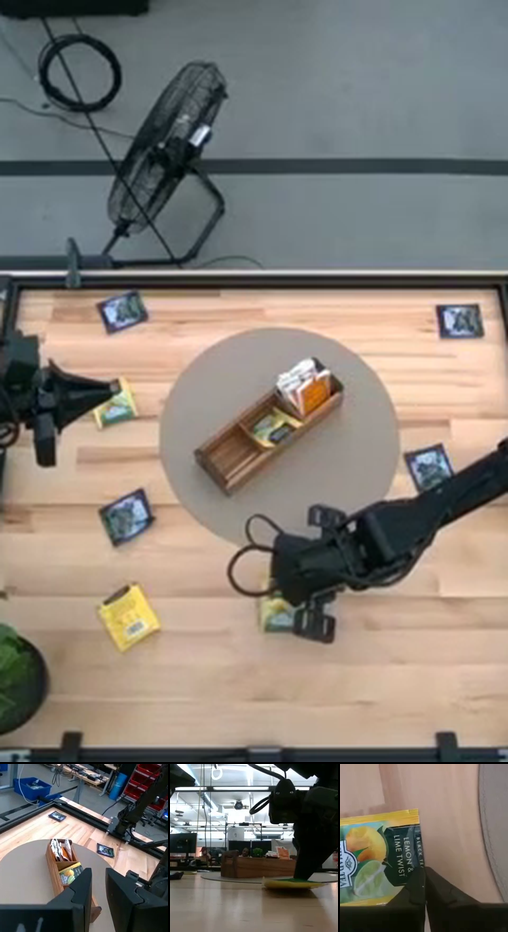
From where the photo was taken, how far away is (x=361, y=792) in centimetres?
8.9

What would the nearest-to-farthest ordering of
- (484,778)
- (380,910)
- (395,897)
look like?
(380,910)
(395,897)
(484,778)

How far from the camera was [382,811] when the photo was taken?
8.9 cm

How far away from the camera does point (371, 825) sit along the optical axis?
8.5 centimetres

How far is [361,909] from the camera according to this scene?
3.3 centimetres

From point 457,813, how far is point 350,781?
0.221ft

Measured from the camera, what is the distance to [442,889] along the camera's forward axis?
7.3 centimetres

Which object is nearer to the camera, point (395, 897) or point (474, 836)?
point (395, 897)

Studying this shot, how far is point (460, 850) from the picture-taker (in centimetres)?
8.9

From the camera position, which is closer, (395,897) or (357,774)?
(395,897)

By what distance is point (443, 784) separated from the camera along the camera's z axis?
88 millimetres

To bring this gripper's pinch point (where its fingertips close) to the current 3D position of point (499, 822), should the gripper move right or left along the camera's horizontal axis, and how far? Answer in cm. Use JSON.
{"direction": "right", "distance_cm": 4.1}

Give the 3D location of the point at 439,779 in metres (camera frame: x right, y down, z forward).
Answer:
(0.008, -0.039, 0.088)

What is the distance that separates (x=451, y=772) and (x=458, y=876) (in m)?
0.059

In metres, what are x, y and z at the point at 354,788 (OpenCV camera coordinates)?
(-0.043, -0.037, 0.089)

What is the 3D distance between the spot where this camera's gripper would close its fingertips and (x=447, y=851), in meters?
0.029

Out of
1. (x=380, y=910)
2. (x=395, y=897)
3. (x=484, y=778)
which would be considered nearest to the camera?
(x=380, y=910)

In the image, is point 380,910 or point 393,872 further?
point 393,872

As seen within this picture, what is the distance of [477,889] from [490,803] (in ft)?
0.162

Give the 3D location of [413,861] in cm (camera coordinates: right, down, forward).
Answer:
(-0.6, 0.8, 8.9)

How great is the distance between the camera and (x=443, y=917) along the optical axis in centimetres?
6.5

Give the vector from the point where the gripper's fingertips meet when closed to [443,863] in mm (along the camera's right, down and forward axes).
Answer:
(10, -10, -20)

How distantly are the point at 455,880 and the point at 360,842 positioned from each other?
0.059 m

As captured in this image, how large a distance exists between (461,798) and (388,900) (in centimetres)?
7.3

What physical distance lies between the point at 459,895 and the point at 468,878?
0.98 inches

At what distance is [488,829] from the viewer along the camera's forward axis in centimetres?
8.8
